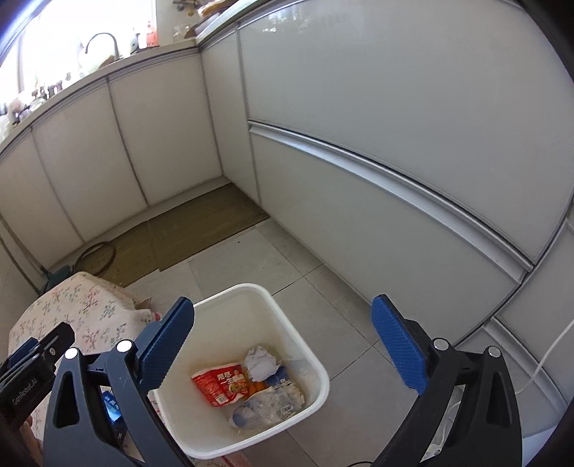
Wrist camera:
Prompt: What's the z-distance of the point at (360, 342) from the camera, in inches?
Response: 20.1 in

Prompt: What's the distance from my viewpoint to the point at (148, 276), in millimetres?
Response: 722 mm

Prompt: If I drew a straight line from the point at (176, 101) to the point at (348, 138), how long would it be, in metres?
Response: 0.801 m

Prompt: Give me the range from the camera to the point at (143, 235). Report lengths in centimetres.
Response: 90.4 cm

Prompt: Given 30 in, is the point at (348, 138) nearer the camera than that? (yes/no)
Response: yes

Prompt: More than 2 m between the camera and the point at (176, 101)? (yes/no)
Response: no

